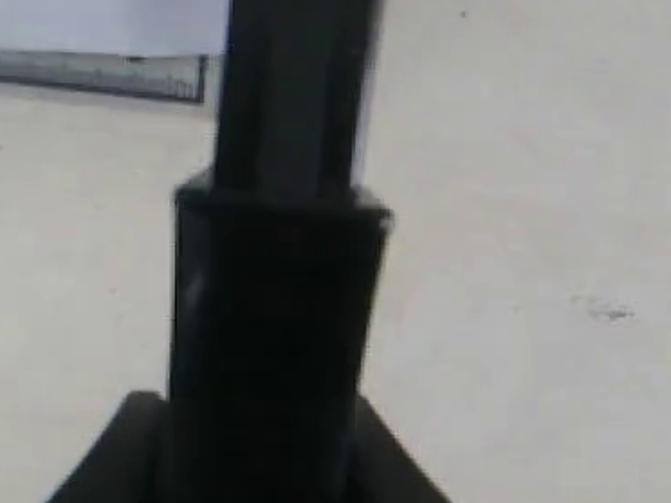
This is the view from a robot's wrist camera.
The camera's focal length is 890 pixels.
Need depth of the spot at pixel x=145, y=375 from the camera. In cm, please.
18.6 centimetres
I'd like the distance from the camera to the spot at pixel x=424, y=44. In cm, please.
16.3 centimetres
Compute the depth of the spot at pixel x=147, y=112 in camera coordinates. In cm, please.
16.7 centimetres
